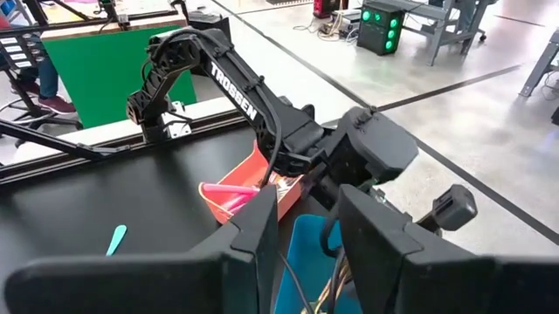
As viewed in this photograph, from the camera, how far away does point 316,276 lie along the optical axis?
453 millimetres

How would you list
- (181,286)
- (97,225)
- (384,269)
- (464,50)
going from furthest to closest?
(464,50), (97,225), (384,269), (181,286)

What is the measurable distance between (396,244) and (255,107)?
12.29 inches

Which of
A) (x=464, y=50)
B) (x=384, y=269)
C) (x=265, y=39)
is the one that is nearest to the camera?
(x=384, y=269)

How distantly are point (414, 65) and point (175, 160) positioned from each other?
331.4cm

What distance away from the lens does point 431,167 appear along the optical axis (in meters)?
1.92

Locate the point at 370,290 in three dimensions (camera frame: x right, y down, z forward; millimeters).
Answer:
(26, 37, 78)

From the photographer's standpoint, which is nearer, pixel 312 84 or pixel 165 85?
pixel 165 85

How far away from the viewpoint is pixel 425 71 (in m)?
3.14

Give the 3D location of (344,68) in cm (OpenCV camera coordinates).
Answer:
(75.7, -101.3, 325.8)

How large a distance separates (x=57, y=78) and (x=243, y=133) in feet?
6.26

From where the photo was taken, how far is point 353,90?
9.269ft

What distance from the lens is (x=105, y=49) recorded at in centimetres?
160.0

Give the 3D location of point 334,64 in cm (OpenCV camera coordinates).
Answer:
(65.7, -109.7, 336.1)

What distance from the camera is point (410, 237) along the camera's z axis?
0.219 feet

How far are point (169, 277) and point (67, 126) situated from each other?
2.47m

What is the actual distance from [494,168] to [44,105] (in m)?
3.12

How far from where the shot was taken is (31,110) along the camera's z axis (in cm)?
188.5

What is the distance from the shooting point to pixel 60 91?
208.6 centimetres

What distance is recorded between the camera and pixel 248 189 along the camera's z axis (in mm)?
548

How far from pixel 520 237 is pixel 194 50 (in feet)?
5.98

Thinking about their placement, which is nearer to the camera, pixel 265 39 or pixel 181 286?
pixel 181 286

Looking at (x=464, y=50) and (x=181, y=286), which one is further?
(x=464, y=50)
